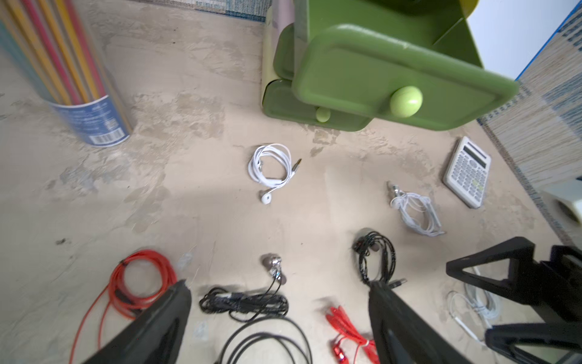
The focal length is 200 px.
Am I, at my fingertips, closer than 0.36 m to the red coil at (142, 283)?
yes
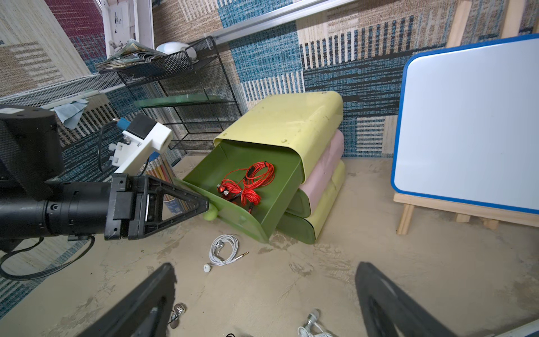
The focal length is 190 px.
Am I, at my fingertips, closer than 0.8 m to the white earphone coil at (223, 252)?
yes
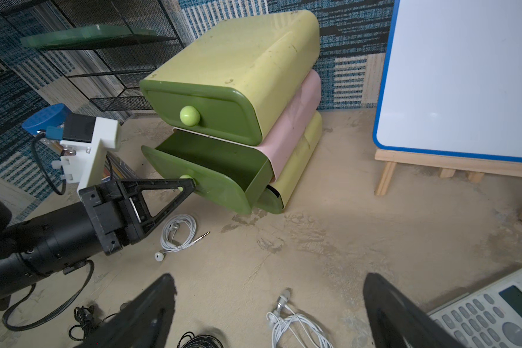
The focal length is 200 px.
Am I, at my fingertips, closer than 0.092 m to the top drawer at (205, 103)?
no
